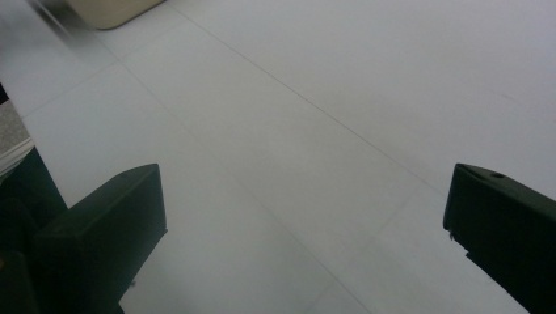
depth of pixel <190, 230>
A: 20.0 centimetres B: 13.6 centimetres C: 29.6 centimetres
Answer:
A
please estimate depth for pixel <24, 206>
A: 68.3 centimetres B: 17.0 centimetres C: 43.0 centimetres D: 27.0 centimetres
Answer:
D
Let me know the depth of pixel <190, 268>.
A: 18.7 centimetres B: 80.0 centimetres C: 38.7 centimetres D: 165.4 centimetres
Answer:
A
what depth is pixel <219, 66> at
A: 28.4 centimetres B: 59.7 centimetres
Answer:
A
